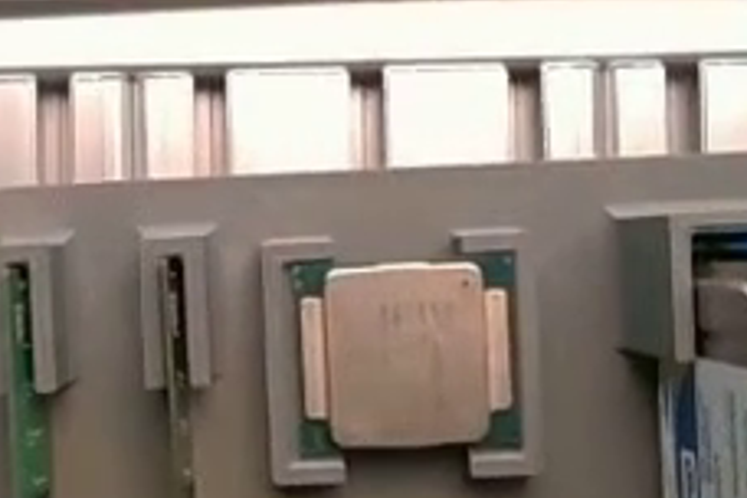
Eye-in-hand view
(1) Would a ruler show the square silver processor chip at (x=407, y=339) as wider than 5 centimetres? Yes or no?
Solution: no
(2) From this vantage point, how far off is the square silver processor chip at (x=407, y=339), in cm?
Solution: approx. 30.5 centimetres
